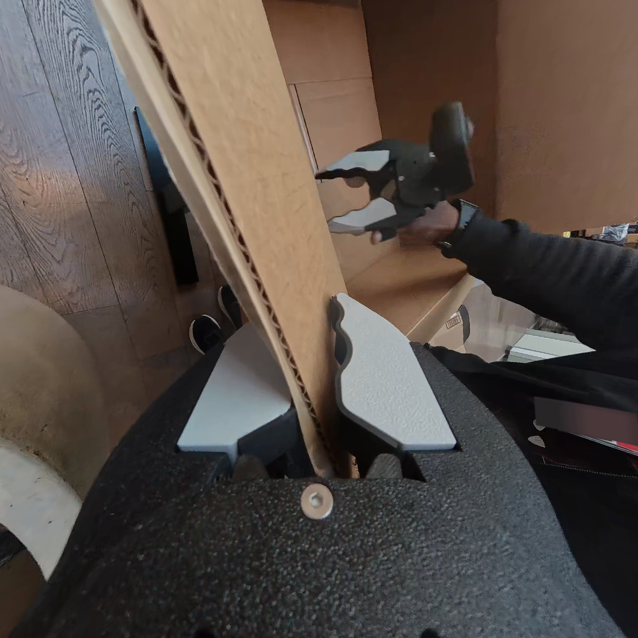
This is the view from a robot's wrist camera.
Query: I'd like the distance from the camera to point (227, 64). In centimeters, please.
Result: roughly 7.0 centimeters
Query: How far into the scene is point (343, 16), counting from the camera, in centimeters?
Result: roughly 45.3 centimeters
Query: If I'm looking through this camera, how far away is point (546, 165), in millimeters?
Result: roughly 423 millimeters
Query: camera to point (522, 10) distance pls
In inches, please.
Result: roughly 14.1 inches
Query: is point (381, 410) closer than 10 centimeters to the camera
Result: yes
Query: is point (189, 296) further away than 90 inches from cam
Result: no
